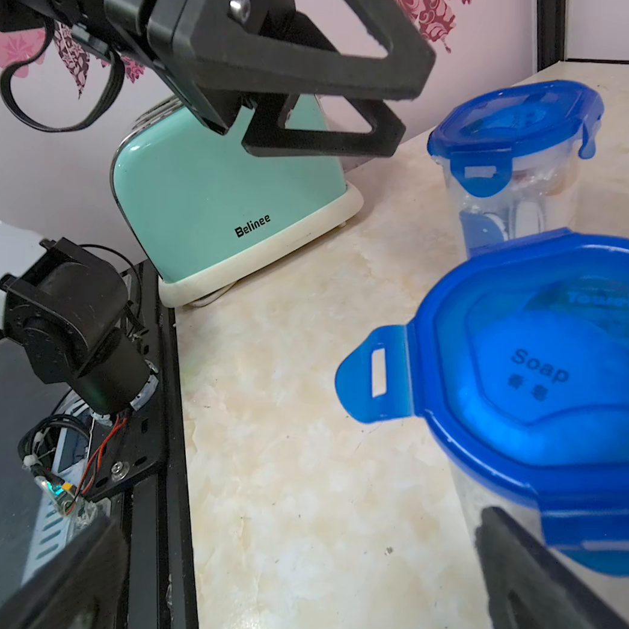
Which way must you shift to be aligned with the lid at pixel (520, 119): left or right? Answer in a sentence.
Measured against the claw, the lid at pixel (520, 119) lies right.

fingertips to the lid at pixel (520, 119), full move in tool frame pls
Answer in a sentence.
In the end effector's own frame, reaching the lid at pixel (520, 119) takes a move of 12.4 cm right, 7.3 cm up and 18.8 cm forward.

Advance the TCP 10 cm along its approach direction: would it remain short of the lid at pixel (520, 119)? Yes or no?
yes

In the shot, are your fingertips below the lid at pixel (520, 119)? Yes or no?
Yes.

